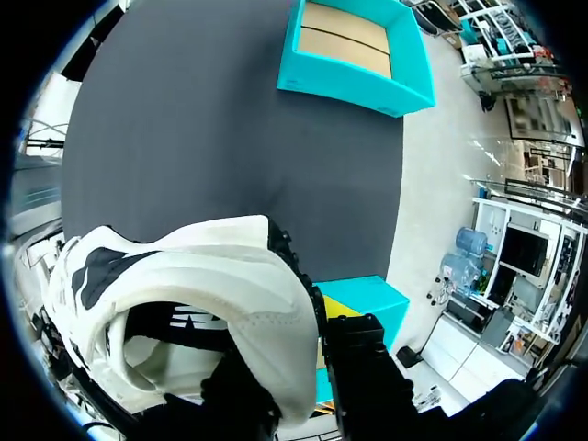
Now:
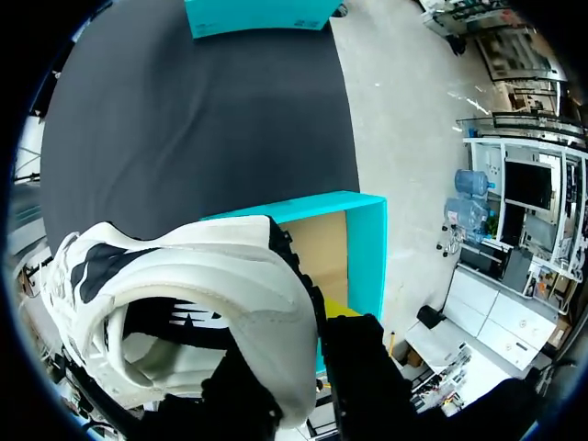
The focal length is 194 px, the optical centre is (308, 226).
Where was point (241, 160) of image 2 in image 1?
[307, 243]
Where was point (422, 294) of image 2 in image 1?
[404, 335]
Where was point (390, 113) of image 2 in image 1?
[412, 168]
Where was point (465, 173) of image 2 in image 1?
[467, 231]
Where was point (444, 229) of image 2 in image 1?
[437, 280]
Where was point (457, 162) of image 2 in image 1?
[462, 217]
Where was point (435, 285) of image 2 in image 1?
[418, 329]
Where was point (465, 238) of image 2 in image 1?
[455, 291]
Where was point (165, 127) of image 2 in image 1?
[238, 192]
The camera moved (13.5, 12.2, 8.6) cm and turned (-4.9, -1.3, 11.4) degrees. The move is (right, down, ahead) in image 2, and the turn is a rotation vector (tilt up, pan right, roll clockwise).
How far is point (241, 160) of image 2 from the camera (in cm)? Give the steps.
Match in image 1: (307, 243)
Lens distortion: too large to triangulate
Depth by eye ≈ 32.6 cm
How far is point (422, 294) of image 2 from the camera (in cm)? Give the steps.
Match in image 1: (404, 335)
Lens distortion: too large to triangulate
Depth by eye ≈ 192.3 cm
